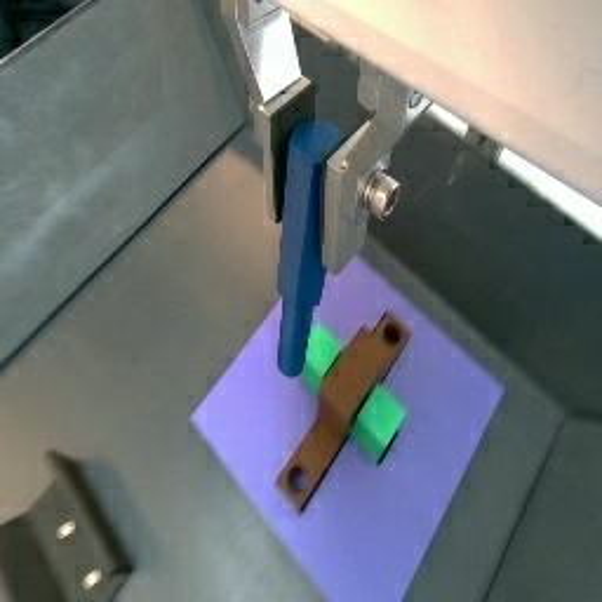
The purple board near (436, 447) and the brown bar near (349, 412) differ in depth, and the closer of them is the brown bar.
Of the pair the green block near (377, 419) and the surface at (161, 189), the one farther out is the surface at (161, 189).
Seen from the camera, the surface at (422, 382) lies at a depth of 15.0in.
